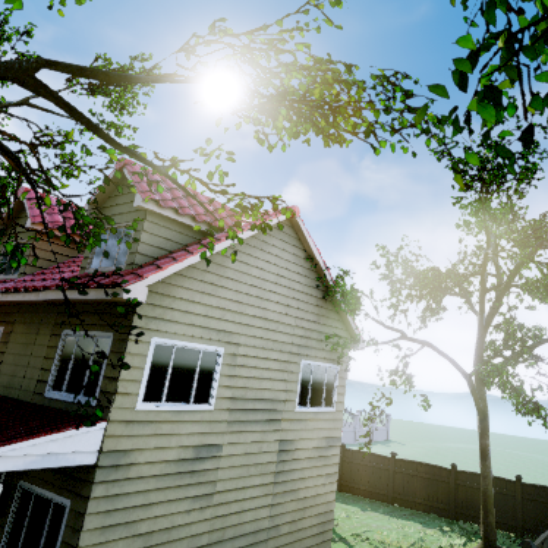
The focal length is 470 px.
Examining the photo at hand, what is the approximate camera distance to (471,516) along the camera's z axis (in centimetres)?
1941

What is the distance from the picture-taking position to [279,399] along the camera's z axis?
1325 cm

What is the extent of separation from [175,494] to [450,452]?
38.3m

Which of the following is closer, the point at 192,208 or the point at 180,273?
the point at 180,273

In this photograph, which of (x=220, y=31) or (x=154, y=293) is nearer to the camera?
(x=220, y=31)

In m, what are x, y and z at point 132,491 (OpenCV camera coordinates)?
(-2.57, 4.06, 10.11)

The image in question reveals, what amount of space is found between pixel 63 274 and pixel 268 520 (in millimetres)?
7979

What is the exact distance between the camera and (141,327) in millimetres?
10251

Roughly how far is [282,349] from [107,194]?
6015 mm

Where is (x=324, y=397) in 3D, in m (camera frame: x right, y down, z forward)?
(1.66, 3.71, 14.87)

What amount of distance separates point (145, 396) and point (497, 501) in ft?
51.7

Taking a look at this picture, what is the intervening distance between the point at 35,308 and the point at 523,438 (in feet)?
240

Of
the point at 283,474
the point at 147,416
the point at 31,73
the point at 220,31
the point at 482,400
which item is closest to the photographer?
the point at 31,73

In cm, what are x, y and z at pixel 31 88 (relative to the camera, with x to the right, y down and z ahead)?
(-310, -245, 643)

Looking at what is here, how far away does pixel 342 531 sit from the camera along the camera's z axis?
17.6 m

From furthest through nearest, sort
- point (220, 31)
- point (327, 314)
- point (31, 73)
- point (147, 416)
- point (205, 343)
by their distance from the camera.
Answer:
point (327, 314), point (205, 343), point (147, 416), point (220, 31), point (31, 73)

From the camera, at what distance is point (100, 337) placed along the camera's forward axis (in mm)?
10729

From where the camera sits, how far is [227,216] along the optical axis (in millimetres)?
13450

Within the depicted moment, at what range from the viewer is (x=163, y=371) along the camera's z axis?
35.1 ft

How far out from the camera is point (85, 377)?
10.7 metres

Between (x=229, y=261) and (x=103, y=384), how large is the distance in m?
3.76

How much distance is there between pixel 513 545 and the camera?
16791mm
